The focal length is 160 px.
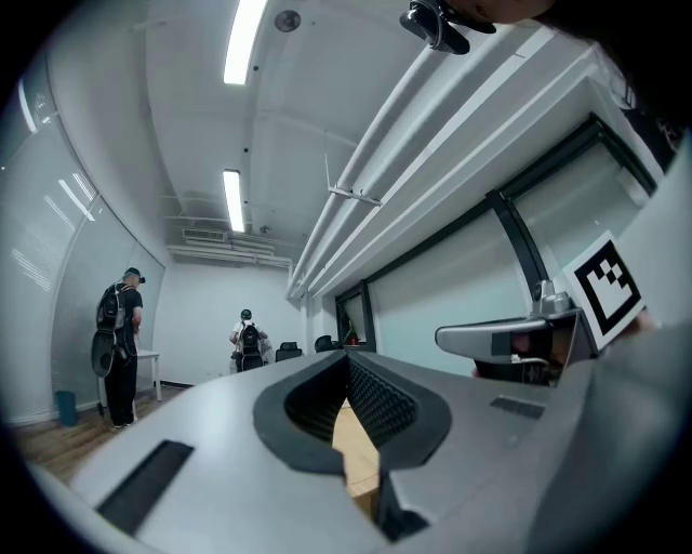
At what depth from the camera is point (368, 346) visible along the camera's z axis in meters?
1.857

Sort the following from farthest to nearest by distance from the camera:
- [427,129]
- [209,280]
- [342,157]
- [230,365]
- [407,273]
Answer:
[209,280] > [230,365] > [342,157] > [407,273] > [427,129]

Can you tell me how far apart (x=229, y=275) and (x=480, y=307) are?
13.306 ft

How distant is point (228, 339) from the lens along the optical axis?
263.2 cm

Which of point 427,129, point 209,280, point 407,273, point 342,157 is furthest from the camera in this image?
point 209,280

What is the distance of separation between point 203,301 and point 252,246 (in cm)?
152.8

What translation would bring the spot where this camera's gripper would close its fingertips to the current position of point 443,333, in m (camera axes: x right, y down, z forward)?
(0.081, 0.002, 0.019)

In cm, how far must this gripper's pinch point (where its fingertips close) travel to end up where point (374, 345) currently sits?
195.3

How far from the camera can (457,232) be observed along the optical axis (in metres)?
1.097

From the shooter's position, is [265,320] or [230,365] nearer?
[230,365]

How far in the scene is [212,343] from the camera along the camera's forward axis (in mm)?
2458

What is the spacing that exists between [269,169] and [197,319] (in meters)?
3.041

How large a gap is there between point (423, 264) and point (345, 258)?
0.930m

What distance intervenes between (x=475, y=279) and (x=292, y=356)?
2.923 m

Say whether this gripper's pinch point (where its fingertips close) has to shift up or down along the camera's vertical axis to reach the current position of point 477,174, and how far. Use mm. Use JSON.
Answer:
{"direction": "up", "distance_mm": 597}

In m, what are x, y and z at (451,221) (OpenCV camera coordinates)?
(0.797, -0.388, 1.073)

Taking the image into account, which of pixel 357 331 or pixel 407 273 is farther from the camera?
pixel 357 331

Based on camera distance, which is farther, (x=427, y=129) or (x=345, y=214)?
(x=345, y=214)

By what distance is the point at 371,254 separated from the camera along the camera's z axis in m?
1.567

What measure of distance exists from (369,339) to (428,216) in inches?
58.40

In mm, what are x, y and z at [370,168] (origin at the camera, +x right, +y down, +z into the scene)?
(163, -687, 958)

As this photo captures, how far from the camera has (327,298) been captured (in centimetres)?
284.6

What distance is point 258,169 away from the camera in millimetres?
1962

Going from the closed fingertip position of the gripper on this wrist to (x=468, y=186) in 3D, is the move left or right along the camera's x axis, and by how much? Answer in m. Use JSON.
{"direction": "right", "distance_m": 0.717}

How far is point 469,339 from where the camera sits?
0.107m

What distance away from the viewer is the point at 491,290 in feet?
2.780

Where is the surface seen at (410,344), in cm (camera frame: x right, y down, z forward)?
(62.0, 68.8, 142.6)
